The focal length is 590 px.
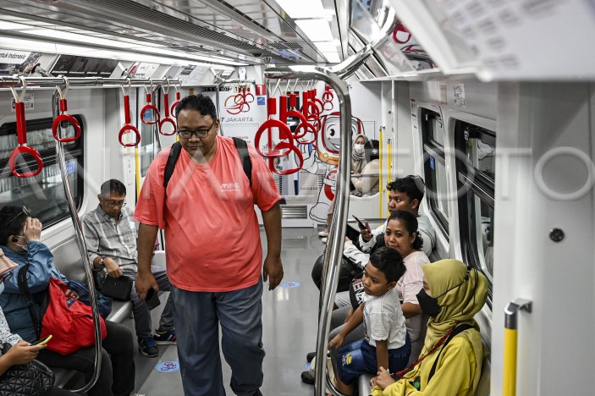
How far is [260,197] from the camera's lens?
3633 millimetres

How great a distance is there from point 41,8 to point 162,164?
5.05 ft

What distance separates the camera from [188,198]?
3490mm

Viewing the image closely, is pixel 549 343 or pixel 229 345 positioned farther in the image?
pixel 229 345

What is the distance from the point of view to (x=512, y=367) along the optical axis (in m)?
1.52

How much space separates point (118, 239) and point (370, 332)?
3.03 meters

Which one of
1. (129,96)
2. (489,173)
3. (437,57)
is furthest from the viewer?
(129,96)

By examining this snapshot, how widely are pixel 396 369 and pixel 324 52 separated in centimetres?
258

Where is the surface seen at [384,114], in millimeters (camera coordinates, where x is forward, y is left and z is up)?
(7779, -1145, 1102)

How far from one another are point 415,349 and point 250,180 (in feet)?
4.52

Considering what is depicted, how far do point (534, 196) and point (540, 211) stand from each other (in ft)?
0.12

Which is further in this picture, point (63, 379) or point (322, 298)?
point (63, 379)

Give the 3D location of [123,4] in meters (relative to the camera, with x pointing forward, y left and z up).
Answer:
(1.99, 0.59, 0.66)

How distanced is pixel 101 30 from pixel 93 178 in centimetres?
415

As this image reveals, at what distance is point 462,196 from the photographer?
4.28 meters

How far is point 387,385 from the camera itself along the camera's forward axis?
2.78 metres

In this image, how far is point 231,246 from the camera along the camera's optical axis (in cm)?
351

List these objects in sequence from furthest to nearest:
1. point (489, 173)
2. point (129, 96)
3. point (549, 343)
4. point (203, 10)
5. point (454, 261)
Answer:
point (129, 96)
point (489, 173)
point (454, 261)
point (203, 10)
point (549, 343)

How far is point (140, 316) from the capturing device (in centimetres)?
506

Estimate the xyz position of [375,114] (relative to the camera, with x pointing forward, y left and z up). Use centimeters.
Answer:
(842, -111, 119)

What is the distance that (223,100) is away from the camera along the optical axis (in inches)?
380

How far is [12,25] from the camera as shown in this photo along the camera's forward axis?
2.74 m

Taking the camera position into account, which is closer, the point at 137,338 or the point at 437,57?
the point at 437,57
